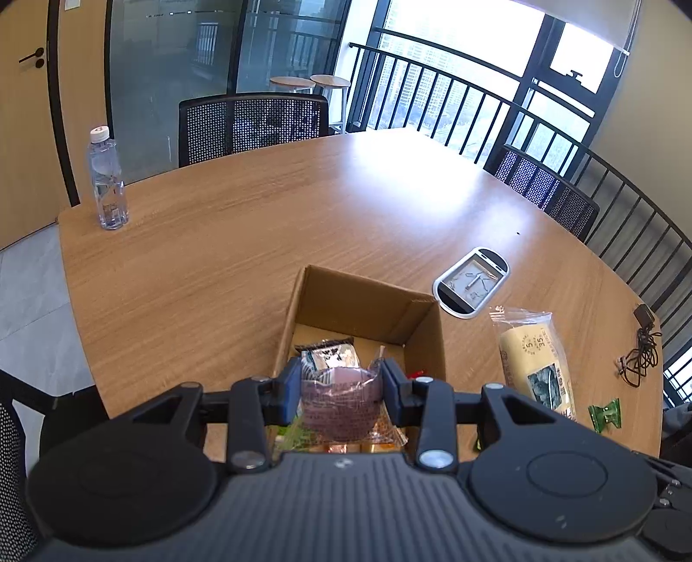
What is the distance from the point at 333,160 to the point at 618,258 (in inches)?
63.05

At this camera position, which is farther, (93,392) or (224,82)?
(224,82)

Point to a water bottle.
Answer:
(107,173)

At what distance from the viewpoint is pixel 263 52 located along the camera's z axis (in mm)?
1635

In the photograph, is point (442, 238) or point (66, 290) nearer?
point (442, 238)

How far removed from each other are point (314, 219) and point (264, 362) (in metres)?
0.296

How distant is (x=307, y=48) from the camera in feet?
5.965

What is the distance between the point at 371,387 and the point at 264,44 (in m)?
2.248

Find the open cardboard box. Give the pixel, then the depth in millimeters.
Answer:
(368, 298), 354 millimeters

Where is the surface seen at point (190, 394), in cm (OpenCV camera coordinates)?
(-4.5, 3.1, 8.5)

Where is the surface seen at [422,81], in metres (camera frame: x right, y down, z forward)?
(0.513, -1.336, 1.710)

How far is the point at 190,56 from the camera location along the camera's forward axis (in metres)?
1.342

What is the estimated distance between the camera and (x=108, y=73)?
3.428ft

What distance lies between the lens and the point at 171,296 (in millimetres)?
385

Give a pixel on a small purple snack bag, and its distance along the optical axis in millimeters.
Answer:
(342, 404), 135 millimeters

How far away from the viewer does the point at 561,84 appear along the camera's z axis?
124.8 centimetres

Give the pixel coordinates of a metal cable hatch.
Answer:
(472,288)

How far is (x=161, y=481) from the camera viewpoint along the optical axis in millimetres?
47

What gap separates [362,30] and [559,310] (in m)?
2.410

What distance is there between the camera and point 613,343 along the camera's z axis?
526mm
